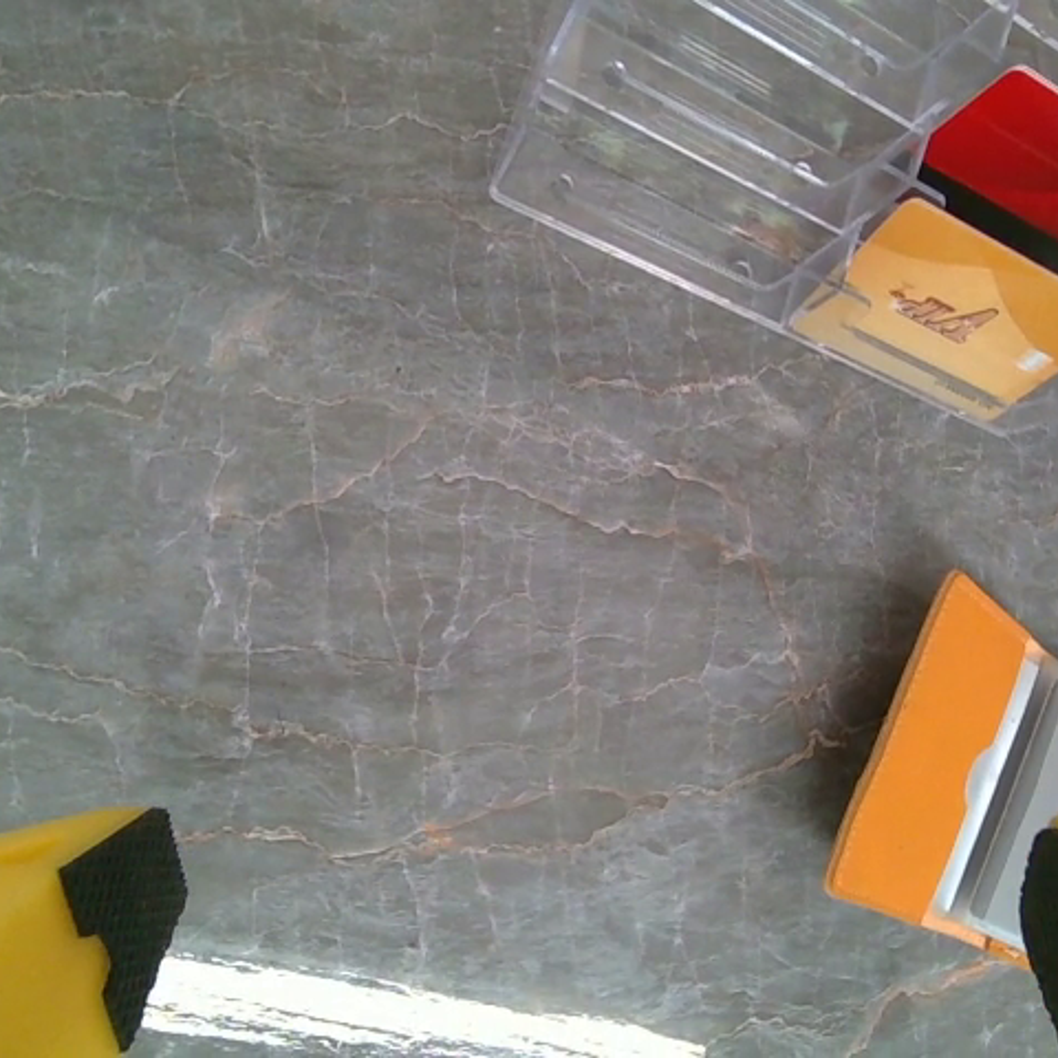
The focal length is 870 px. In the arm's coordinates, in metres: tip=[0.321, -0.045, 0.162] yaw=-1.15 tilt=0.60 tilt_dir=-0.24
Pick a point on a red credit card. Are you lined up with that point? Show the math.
Red credit card: pixel (1030, 148)
Spot straight below the gripper: (394, 667)
Offset right in the picture ≈ 0.161 m
Offset up in the picture ≈ 0.136 m
Picture right, in the arm's axes = (cos(yaw), sin(yaw)) = (cos(-1.15), sin(-1.15)) = (0.408, -0.913)
Picture up, in the arm's axes = (-sin(yaw), cos(yaw)) = (0.913, 0.408)
Move = offset right · picture right + offset up · picture up = 0.161 · (0.408, -0.913) + 0.136 · (0.913, 0.408) = (0.190, -0.092) m
Goal = tip + move = (0.321, -0.045) + (0.190, -0.092) = (0.511, -0.137) m
Length of the move = √(0.190² + (-0.092)²) = 0.211 m
Lined up (within 0.02 m)? 0.211 ≥ 0.02, so no
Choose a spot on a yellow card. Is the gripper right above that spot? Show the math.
Yellow card: pixel (942, 309)
Spot straight below the gripper: (394, 667)
Offset right in the picture ≈ 0.160 m
Offset up in the picture ≈ 0.101 m
Picture right, in the arm's axes = (cos(yaw), sin(yaw)) = (cos(-1.15), sin(-1.15)) = (0.408, -0.913)
Picture up, in the arm's axes = (-sin(yaw), cos(yaw)) = (0.913, 0.408)
Move = offset right · picture right + offset up · picture up = 0.160 · (0.408, -0.913) + 0.101 · (0.913, 0.408) = (0.157, -0.105) m
Goal = tip + move = (0.321, -0.045) + (0.157, -0.105) = (0.478, -0.150) m
Length of the move = √(0.157² + (-0.105)²) = 0.189 m
Lined up (within 0.02 m)? 0.189 ≥ 0.02, so no
